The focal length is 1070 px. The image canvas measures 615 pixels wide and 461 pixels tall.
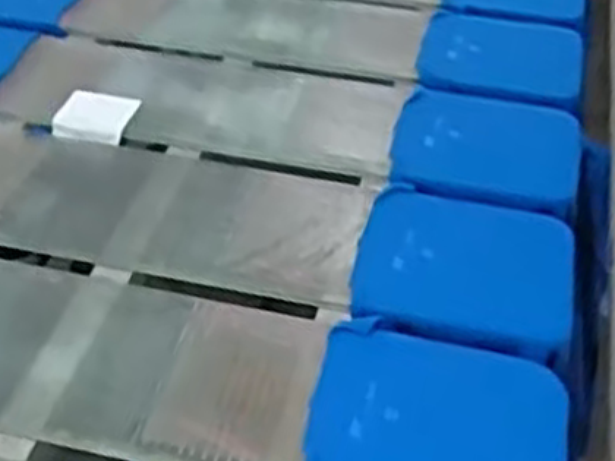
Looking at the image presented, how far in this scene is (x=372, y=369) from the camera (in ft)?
3.088

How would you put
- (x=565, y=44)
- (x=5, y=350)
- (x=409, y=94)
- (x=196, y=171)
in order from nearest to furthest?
1. (x=5, y=350)
2. (x=196, y=171)
3. (x=409, y=94)
4. (x=565, y=44)

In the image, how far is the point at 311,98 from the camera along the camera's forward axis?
1.319 m

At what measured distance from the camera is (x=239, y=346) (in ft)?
3.137

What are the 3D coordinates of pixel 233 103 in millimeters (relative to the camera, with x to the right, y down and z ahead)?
(-91, -157, 1308)

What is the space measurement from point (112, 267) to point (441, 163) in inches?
15.75

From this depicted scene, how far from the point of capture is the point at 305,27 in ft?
5.022

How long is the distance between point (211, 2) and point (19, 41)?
0.312 meters

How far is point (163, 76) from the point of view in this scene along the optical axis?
1.363 metres

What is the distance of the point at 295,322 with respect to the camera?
1001mm

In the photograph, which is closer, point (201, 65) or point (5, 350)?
point (5, 350)

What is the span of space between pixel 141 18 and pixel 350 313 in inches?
26.48

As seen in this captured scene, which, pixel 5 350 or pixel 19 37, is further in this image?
pixel 19 37

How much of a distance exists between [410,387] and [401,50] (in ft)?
2.252

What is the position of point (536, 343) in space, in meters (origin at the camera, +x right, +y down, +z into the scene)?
(0.209, 0.103, 0.997)

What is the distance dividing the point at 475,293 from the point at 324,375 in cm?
20.4

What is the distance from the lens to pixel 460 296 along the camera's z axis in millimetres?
1044

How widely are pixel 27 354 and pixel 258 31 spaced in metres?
0.712

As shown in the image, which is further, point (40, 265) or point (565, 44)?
point (565, 44)

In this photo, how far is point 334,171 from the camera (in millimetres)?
1240

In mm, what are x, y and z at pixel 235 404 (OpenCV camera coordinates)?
(-61, 147, 900)

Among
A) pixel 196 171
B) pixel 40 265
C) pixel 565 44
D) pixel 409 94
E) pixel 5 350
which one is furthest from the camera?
pixel 565 44

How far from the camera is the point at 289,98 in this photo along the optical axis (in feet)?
4.295
